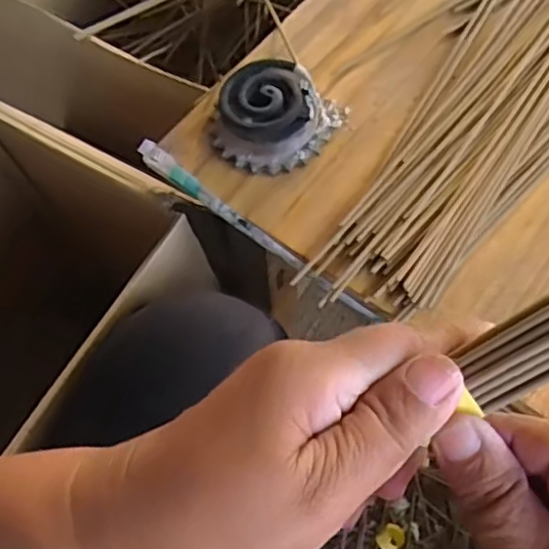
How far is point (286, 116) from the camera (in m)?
0.44
